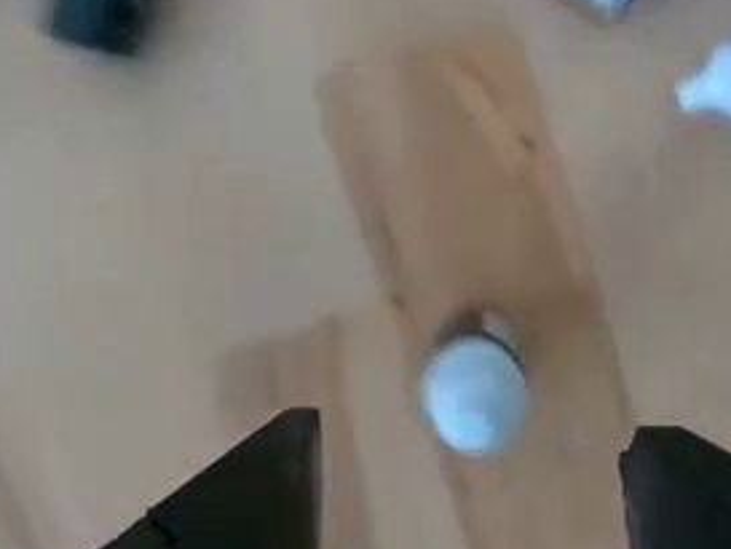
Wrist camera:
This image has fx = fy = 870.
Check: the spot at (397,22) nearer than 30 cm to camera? yes
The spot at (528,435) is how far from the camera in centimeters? 18.5 cm
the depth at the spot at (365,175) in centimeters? 18.0 cm
